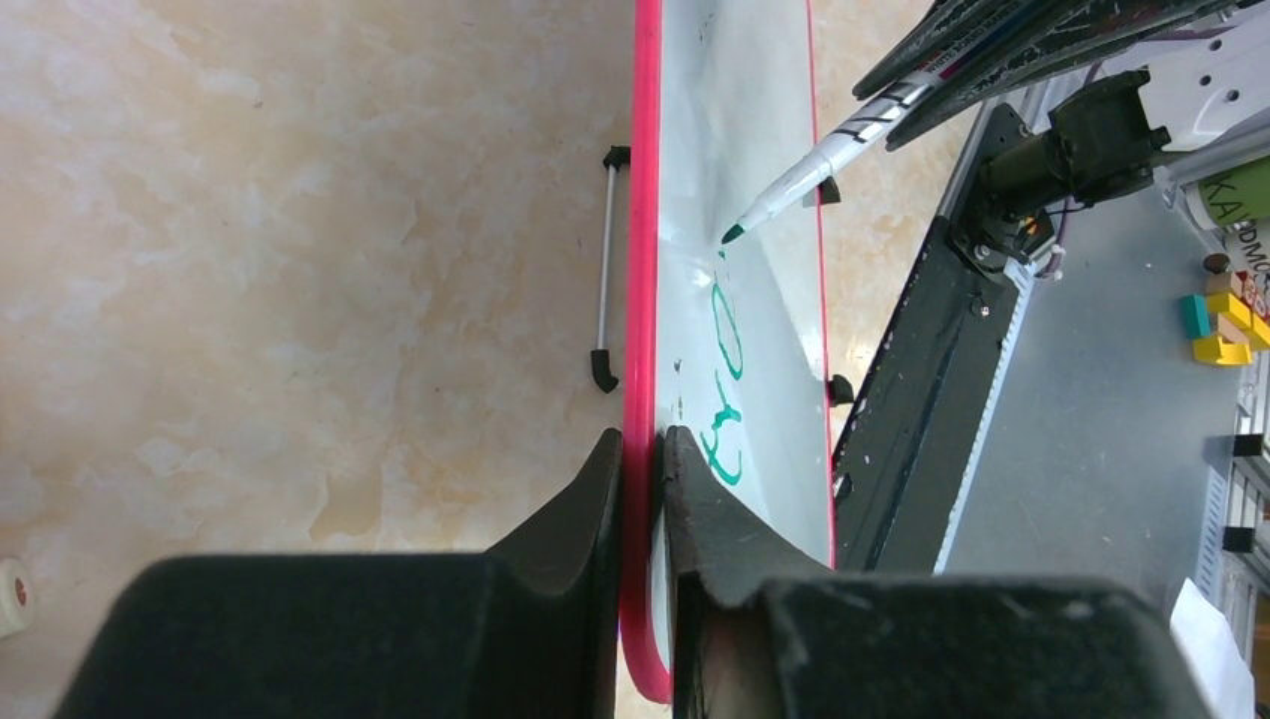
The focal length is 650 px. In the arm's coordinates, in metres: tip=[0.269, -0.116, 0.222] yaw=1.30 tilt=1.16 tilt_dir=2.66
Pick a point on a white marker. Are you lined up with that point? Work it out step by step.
White marker: pixel (884, 111)
Spot straight below the gripper: (468, 483)
Offset right in the picture ≈ 0.061 m
Offset up in the picture ≈ 0.092 m
Picture right, in the arm's axes = (cos(yaw), sin(yaw)) = (cos(1.30), sin(1.30)) = (0.267, 0.964)
Picture up, in the arm's axes = (-sin(yaw), cos(yaw)) = (-0.964, 0.267)
Move = offset right · picture right + offset up · picture up = 0.061 · (0.267, 0.964) + 0.092 · (-0.964, 0.267) = (-0.072, 0.083) m
Target = tip + move = (0.269, -0.116) + (-0.072, 0.083) = (0.197, -0.033) m
Length of the move = √((-0.072)² + 0.083²) = 0.110 m
Lined up (within 0.02 m)? 0.110 ≥ 0.02, so no
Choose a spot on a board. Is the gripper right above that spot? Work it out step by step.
Board: pixel (725, 303)
Spot straight below the gripper: (468, 483)
Offset right in the picture ≈ 0.042 m
Offset up in the picture ≈ 0.049 m
Picture right, in the arm's axes = (cos(yaw), sin(yaw)) = (cos(1.30), sin(1.30)) = (0.267, 0.964)
Picture up, in the arm's axes = (-sin(yaw), cos(yaw)) = (-0.964, 0.267)
Move = offset right · picture right + offset up · picture up = 0.042 · (0.267, 0.964) + 0.049 · (-0.964, 0.267) = (-0.036, 0.054) m
Target = tip + move = (0.269, -0.116) + (-0.036, 0.054) = (0.233, -0.062) m
Length of the move = √((-0.036)² + 0.054²) = 0.065 m
Lined up (within 0.02 m)? 0.065 ≥ 0.02, so no
